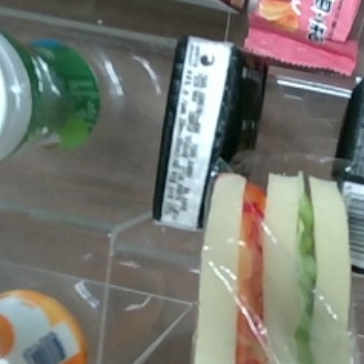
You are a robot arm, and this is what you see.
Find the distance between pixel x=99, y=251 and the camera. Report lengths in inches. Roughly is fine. 16 inches
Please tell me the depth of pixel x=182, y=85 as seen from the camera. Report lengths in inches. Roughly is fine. 9 inches
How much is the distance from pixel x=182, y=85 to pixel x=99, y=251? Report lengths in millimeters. 195 millimeters
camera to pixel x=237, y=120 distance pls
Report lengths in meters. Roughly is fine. 0.24 meters
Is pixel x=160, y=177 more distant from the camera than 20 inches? no
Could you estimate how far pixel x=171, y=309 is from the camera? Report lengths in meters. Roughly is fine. 0.39 meters
